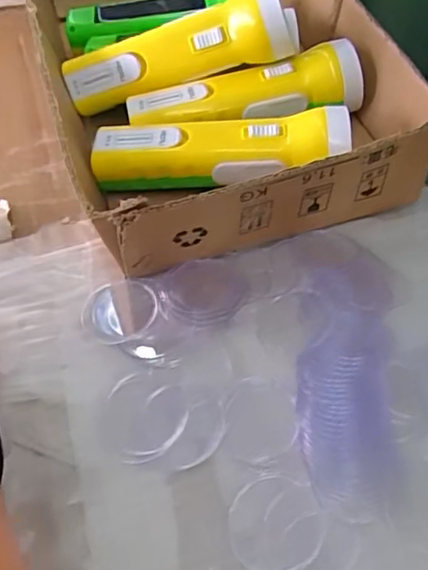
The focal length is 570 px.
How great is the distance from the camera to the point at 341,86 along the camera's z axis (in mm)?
392

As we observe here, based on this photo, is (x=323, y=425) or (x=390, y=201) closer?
(x=323, y=425)

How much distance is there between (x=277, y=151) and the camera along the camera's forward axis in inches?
13.83

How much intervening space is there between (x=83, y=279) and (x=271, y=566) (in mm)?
191

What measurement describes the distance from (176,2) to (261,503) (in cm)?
39.0

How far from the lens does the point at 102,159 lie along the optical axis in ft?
1.189

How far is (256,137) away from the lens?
35.2 centimetres

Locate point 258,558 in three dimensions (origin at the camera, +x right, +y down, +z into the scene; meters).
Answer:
(0.021, 0.124, 0.267)

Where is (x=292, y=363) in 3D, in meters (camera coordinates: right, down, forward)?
(0.043, 0.042, 0.311)

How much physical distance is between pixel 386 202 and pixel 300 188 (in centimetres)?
7.8

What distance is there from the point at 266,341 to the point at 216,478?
3.04 inches

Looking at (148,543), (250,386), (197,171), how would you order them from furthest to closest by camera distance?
1. (197,171)
2. (250,386)
3. (148,543)

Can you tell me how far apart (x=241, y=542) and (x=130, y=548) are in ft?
0.165

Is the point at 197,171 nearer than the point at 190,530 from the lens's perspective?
No

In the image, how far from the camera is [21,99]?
46.4 cm

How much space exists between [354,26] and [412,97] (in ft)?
0.266

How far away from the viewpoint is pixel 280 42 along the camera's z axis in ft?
1.330

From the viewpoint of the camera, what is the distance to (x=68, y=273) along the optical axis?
1.183 feet

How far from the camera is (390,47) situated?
0.364 meters

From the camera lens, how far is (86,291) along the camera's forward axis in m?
0.352

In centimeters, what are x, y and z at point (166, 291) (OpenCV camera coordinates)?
(-2.8, 0.3, 34.0)

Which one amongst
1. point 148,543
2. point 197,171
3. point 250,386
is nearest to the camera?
point 148,543

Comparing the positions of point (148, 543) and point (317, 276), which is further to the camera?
point (317, 276)
